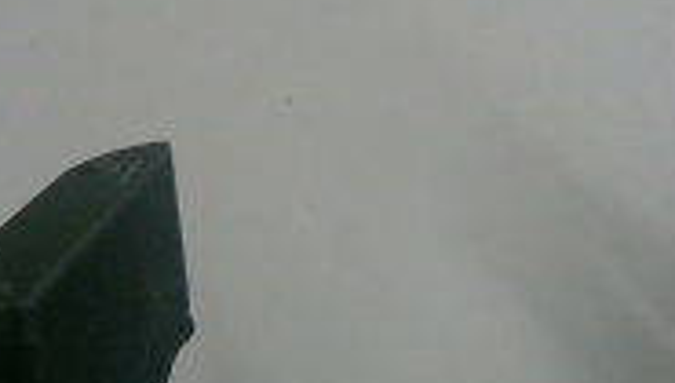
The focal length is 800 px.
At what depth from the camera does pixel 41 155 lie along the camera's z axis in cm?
22.9

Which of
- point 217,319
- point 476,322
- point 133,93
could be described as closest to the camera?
point 476,322

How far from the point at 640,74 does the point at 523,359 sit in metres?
0.067

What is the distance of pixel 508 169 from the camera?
0.557 feet

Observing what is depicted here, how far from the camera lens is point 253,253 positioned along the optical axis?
18.7 cm

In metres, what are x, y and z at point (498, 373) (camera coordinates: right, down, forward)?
(0.031, 0.035, 0.151)

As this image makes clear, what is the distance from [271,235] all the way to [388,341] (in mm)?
40

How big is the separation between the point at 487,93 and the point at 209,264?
2.99 inches

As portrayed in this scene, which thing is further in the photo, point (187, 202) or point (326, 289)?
point (187, 202)

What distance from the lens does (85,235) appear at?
8.1 cm

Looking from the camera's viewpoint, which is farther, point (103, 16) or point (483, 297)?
point (103, 16)

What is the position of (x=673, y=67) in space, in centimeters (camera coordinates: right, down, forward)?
(7.2, -2.7, 16.5)

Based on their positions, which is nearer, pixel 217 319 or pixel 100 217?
pixel 100 217

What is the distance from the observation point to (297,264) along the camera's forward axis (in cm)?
18.1

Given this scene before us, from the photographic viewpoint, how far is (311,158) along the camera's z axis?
19.2cm

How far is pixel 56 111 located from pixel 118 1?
3.8 cm

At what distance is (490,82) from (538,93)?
0.012 meters

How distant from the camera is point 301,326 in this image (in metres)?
0.173

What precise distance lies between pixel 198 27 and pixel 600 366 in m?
0.144

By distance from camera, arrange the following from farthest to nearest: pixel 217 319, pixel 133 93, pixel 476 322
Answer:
pixel 133 93, pixel 217 319, pixel 476 322

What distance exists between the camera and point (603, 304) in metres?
0.149

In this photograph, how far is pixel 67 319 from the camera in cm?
7.5

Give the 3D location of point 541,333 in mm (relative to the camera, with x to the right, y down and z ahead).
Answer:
(40, 28, 151)
